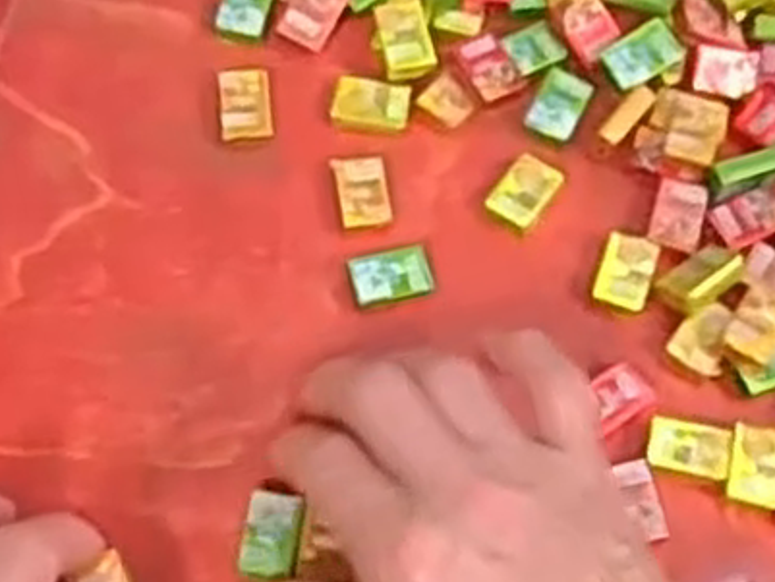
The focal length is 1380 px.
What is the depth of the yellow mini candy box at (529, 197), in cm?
46.1
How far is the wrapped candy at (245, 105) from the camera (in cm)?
47.4
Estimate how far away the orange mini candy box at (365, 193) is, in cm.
46.2
